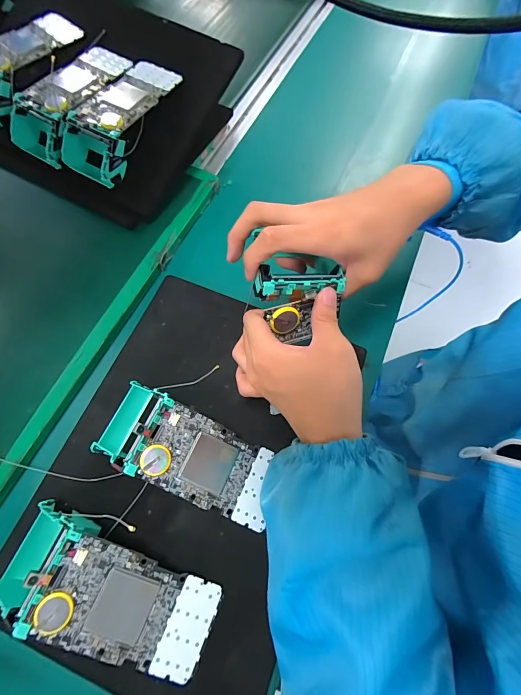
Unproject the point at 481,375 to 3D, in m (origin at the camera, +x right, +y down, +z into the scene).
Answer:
(0.191, 0.023, 0.289)

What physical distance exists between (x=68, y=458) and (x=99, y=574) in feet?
0.354

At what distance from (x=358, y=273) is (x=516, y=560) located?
0.675ft

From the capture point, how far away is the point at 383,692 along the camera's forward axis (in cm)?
18.9

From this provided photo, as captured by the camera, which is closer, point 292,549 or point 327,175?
point 292,549

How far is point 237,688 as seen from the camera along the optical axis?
11.50 inches

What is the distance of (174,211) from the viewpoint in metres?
0.422

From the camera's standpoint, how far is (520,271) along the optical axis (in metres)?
0.548

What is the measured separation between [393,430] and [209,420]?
21.6 centimetres

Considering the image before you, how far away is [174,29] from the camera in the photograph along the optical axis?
1.329ft

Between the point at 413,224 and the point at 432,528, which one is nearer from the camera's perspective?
the point at 413,224

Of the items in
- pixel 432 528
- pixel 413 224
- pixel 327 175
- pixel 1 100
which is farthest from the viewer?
pixel 327 175

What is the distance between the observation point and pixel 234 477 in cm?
30.5

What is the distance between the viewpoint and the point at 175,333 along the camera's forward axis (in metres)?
0.371

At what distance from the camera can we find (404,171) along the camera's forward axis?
0.833 feet

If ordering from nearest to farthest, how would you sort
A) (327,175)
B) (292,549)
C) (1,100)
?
(292,549) → (1,100) → (327,175)

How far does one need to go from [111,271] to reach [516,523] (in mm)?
421

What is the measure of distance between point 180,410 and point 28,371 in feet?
0.576

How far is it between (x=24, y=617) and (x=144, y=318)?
0.260 metres

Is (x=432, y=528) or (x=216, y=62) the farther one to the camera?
(x=216, y=62)

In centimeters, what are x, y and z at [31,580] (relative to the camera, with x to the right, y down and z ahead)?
(-16.4, 16.5, 24.6)

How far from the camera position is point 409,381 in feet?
1.276

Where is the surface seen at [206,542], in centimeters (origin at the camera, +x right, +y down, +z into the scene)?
(-4.8, 17.0, 30.3)
